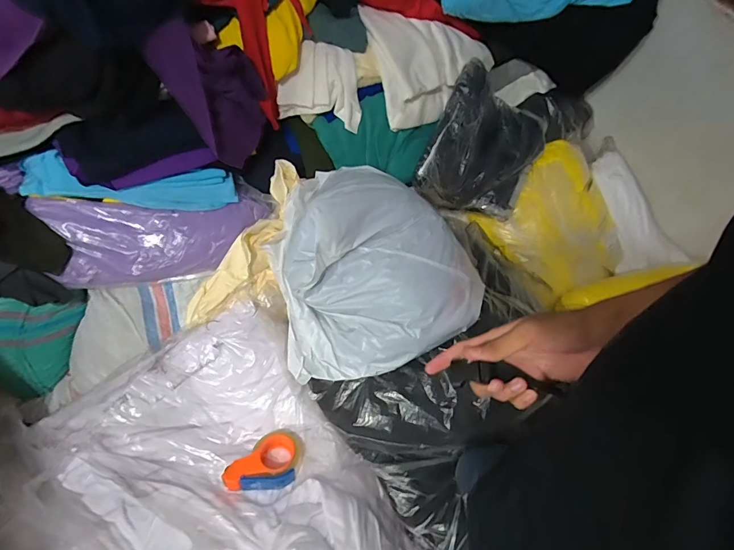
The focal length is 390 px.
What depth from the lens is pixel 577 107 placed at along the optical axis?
1160 millimetres

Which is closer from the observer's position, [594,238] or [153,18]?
[153,18]

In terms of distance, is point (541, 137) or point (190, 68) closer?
point (190, 68)

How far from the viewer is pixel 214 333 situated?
93.5 cm

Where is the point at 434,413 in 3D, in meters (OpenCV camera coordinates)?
(0.156, 0.317, 0.898)

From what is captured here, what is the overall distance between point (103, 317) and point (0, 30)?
0.618m

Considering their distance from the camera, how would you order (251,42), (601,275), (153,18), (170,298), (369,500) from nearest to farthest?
1. (153,18)
2. (251,42)
3. (369,500)
4. (170,298)
5. (601,275)

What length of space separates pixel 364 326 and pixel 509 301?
0.384 metres

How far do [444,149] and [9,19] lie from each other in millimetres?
853

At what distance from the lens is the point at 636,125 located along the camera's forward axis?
3.581ft

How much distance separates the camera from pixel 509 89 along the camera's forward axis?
1134mm

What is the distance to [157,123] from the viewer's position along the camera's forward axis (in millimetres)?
767

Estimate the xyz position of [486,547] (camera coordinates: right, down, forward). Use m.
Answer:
(0.130, 0.297, 0.427)

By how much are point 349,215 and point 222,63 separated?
0.382 metres

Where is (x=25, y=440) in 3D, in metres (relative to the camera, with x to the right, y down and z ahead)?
(-0.749, 0.363, 0.860)

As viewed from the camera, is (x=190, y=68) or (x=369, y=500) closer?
(x=190, y=68)

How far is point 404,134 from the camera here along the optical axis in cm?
100.4

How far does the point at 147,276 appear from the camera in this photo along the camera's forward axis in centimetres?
93.3

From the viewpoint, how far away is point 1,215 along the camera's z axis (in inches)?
30.90

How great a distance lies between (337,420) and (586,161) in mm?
1038

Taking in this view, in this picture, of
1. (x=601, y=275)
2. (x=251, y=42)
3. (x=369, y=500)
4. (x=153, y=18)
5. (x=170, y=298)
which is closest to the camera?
(x=153, y=18)

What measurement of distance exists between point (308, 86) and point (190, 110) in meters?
0.273

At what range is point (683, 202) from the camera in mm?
1118
